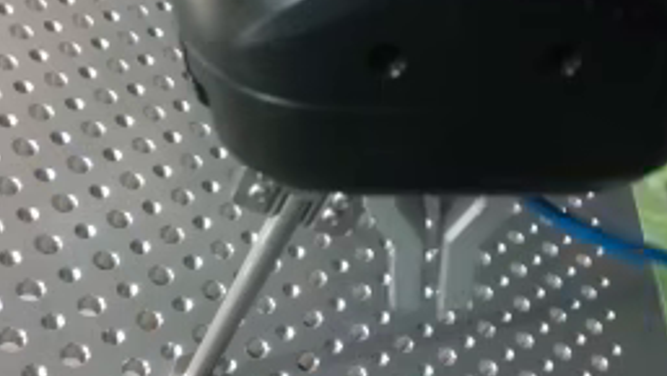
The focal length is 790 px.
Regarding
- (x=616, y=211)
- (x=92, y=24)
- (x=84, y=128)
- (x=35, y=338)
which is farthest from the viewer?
(x=616, y=211)

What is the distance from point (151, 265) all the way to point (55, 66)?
10.2 centimetres

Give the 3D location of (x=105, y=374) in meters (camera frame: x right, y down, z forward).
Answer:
(-0.076, 0.062, 0.264)

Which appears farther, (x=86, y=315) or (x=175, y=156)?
(x=175, y=156)

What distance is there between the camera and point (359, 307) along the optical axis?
12.63 inches

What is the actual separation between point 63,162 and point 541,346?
21.5 centimetres

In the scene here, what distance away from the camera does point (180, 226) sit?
313mm

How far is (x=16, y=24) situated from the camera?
0.35 m

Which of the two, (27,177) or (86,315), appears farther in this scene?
(27,177)

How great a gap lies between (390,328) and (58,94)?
16.5 centimetres

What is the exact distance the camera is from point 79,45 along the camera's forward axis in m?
0.35

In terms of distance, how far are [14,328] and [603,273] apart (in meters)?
0.27

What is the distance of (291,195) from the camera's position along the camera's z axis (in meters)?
0.19

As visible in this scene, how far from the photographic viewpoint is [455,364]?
1.052ft

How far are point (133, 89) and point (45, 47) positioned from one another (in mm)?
38

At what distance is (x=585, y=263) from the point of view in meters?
0.40

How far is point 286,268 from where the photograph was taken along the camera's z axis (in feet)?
1.05

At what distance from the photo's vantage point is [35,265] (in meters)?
0.28

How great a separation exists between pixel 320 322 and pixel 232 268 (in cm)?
4.1

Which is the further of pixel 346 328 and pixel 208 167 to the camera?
pixel 208 167

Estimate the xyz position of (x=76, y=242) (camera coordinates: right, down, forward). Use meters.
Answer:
(-0.093, 0.020, 0.292)

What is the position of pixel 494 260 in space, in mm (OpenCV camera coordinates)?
(76, 34, 368)

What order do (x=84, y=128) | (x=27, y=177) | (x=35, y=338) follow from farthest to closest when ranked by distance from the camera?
1. (x=84, y=128)
2. (x=27, y=177)
3. (x=35, y=338)
